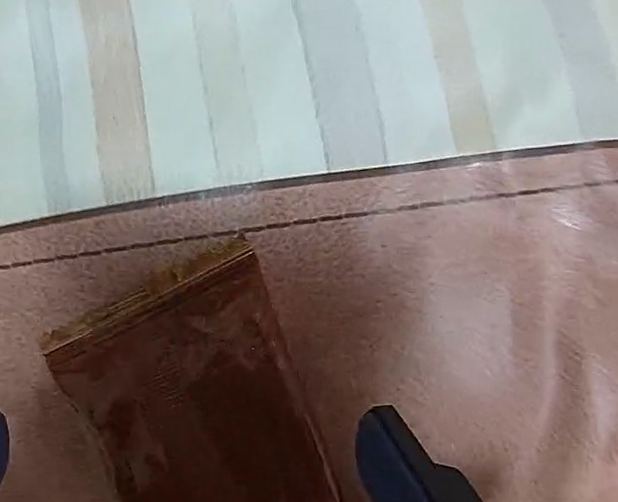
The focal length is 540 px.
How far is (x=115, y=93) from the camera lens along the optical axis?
0.13 m

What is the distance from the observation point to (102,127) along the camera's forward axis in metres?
0.13

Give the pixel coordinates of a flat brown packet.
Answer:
[201, 436]

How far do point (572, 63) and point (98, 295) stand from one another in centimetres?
15.0

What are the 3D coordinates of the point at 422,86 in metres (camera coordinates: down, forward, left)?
(-0.042, 0.135, -0.031)

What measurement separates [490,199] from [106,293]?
0.10 meters

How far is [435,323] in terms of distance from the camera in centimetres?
13.7

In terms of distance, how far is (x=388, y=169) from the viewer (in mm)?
136

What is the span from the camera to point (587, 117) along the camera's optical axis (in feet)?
0.45

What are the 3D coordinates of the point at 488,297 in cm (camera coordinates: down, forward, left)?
(1.2, 13.7, -4.8)

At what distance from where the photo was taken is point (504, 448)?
0.452 feet

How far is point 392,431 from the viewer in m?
0.10

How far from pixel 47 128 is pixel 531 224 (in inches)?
5.17

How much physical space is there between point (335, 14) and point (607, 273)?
0.10 meters

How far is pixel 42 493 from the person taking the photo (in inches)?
5.32
